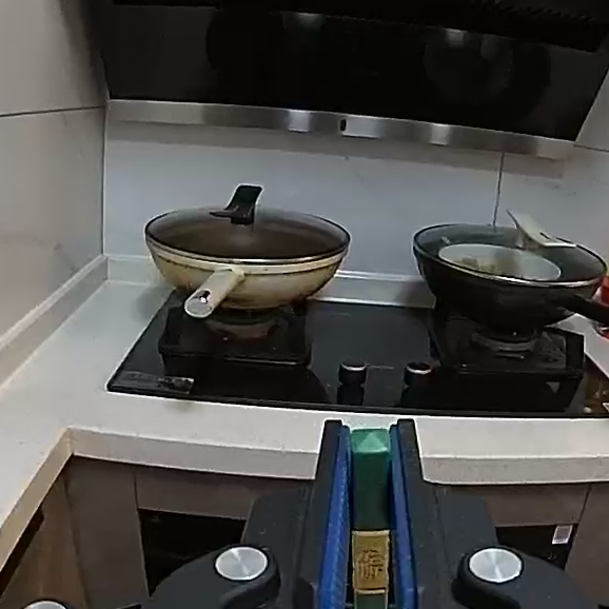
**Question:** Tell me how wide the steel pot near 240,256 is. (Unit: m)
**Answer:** About 0.173 meters

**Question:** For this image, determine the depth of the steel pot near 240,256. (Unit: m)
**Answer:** About 0.910 meters

